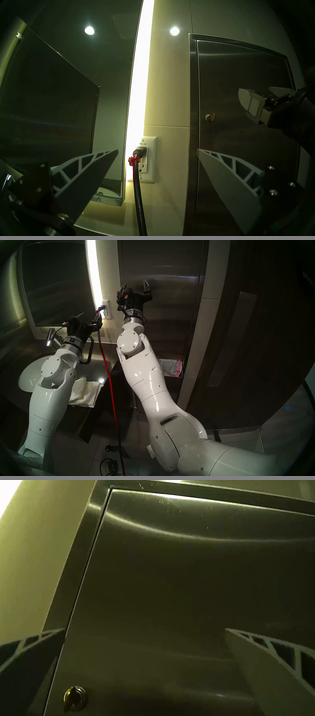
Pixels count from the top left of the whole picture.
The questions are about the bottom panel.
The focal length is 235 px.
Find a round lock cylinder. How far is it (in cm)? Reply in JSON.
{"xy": [77, 699], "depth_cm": 20.3}
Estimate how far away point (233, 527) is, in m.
0.282
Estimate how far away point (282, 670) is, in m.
0.071
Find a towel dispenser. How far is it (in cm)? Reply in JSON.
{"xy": [208, 598], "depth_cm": 24.2}
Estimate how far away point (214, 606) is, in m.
0.238
